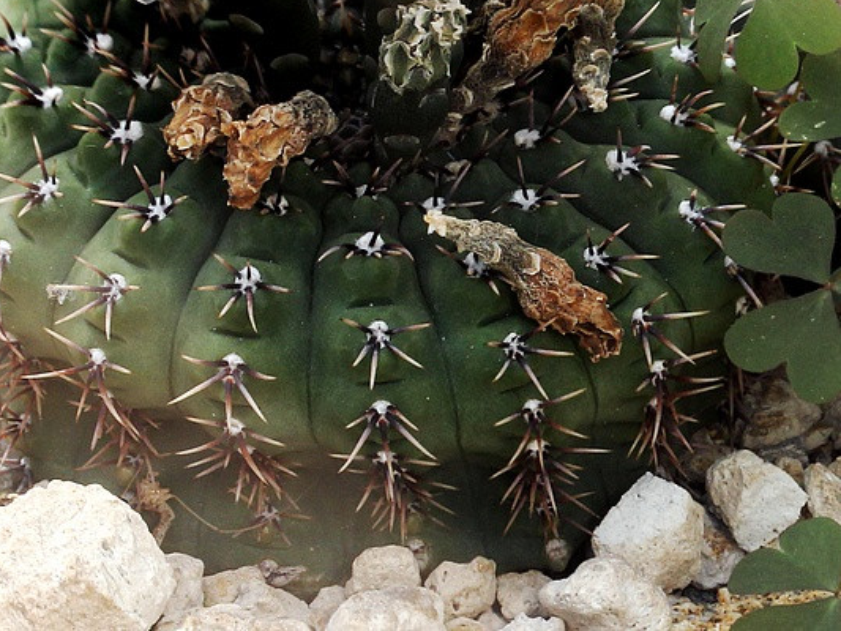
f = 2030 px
* **the dried seed pod seen at x=272, y=142 camera range:** 22 cm
* **the green cactus body seen at x=333, y=287 camera depth:** 22 cm
* **the white gravel stone seen at x=608, y=598 depth value:** 22 cm
